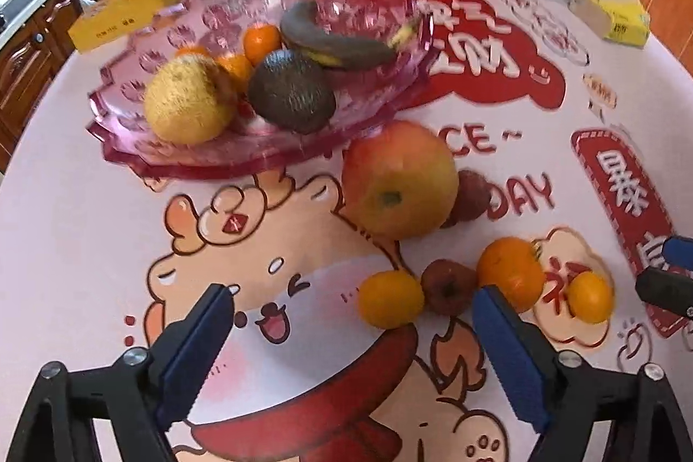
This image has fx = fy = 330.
[request] If the avocado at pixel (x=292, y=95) and the apple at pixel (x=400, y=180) are sorted by x with reverse=True, which ends up last, the avocado or the apple?
[reply] The avocado
[request] Which way does the avocado slide in the picture if it's pulled away from the apple, left or right?
[reply] Left
[request] Which side should I shove the yellow box at pixel (x=126, y=11) from, left or right, so it slides out of the frame across the closer side edge?
[reply] Right
